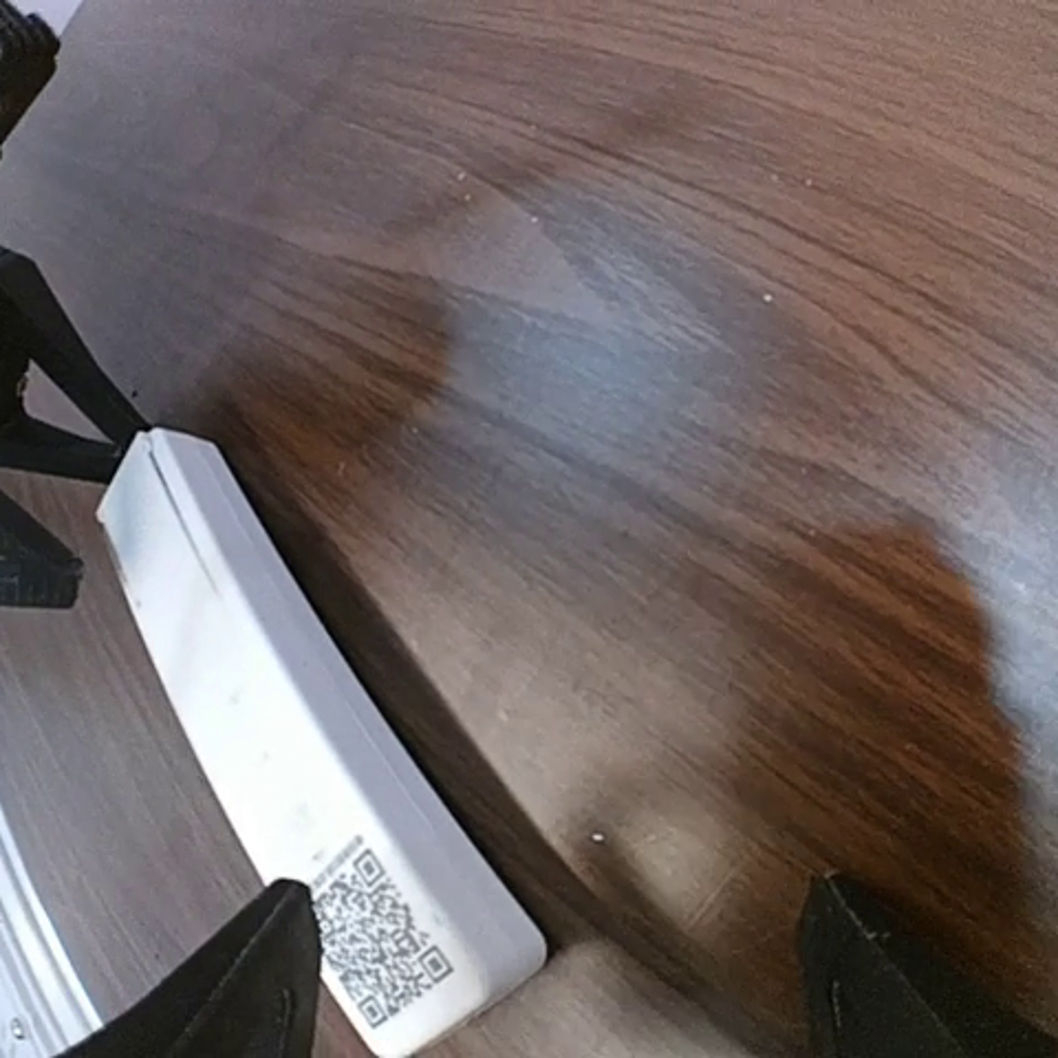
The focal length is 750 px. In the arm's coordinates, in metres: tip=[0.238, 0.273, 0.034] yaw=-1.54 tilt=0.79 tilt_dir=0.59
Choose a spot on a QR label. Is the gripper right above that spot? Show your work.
QR label: at (384, 959)
Spot straight below the gripper: (633, 885)
Offset right in the picture ≈ -0.036 m
Offset up in the picture ≈ -0.014 m
Picture right, in the arm's axes = (cos(yaw), sin(yaw)) = (cos(-1.54), sin(-1.54)) = (0.031, -1.000)
Picture up, in the arm's axes = (-sin(yaw), cos(yaw)) = (1.000, 0.031)
Move = offset right × picture right + offset up × picture up = -0.036 × (0.031, -1.000) + (-0.014) × (1.000, 0.031) = (-0.015, 0.036) m
Target = tip + move = (0.238, 0.273) + (-0.015, 0.036) = (0.223, 0.309) m
Length of the move = √((-0.015)² + 0.036²) = 0.039 m
Lined up (within 0.02 m)? 0.039 ≥ 0.02, so no
